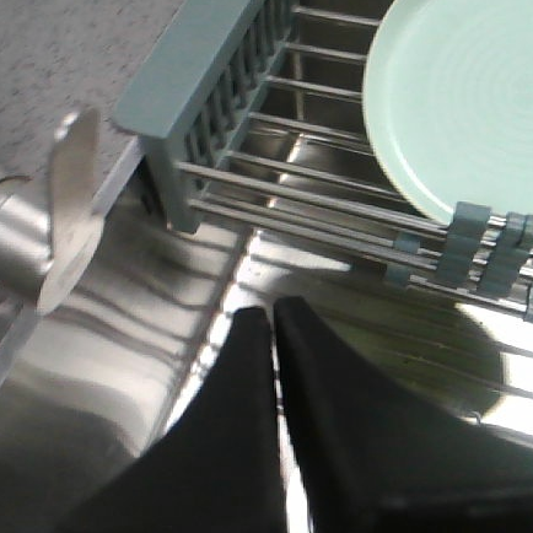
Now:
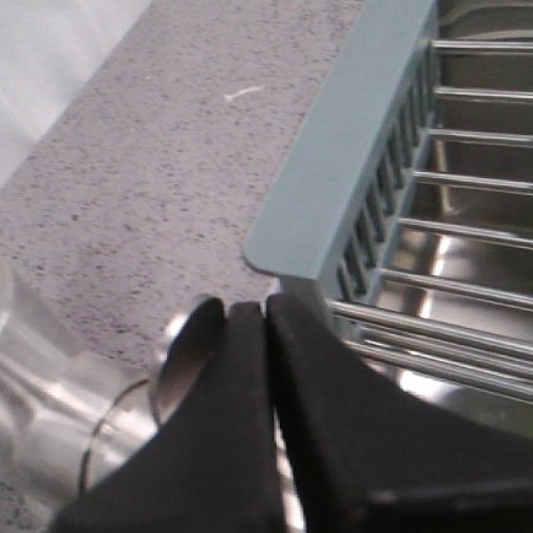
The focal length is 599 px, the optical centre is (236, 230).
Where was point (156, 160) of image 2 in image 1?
[45, 38]
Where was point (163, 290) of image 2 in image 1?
[42, 142]
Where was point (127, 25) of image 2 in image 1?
out of view
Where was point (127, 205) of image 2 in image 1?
[15, 73]
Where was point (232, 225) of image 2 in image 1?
[107, 98]
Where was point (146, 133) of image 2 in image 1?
[37, 13]
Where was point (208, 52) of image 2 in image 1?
out of view
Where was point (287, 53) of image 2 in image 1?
out of view
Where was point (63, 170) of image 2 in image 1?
out of view
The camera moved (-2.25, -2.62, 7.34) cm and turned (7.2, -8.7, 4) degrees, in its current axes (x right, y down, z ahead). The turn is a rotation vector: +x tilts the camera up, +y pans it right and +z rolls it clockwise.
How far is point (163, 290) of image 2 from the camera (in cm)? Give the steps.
In image 1: (42, 142)
Lens distortion: small
With the camera's turn undone = (42, 142) rotated by (-7.2, 8.7, -4) degrees = (137, 230)
Parallax in y = 230 - 290 = -60 px
Pixels from centre = 230 - 230 = 0 px
Depth = (focal length * move down - pixels from centre * move ahead) / parallax = (599 * (-2.62) - 0 * 7.34) / (-60) = (-1569.38 - 0) / (-60) = -1569.38 / (-60) = 26.2 cm
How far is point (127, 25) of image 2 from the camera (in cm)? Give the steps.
In image 1: out of view, so can't triangulate
Depth by eye ≈ 38.4 cm
